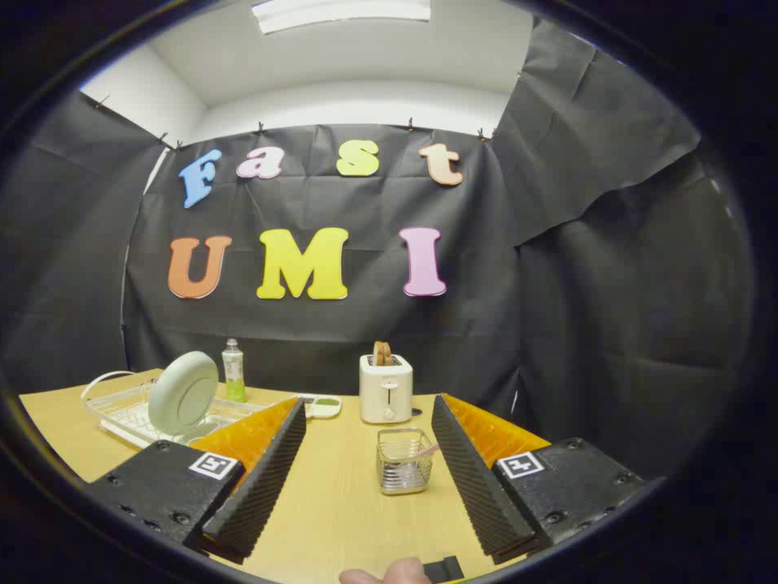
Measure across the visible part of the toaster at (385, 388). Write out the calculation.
Real size: about 12.3 cm
Edges: (359, 388), (412, 388)
Apparent size = 412 - 359 = 53 px
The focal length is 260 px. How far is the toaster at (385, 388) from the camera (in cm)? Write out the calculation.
Depth = focal length * real size / apparent size = 260 * 12.3 / 53 = 60.3 cm
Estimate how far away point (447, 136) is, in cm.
101.6
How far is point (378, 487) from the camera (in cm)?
29.0
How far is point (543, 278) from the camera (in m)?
0.76
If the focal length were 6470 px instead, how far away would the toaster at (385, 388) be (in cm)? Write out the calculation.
Depth = focal length * real size / apparent size = 6470 * 12.3 / 53 = 1501.5 cm
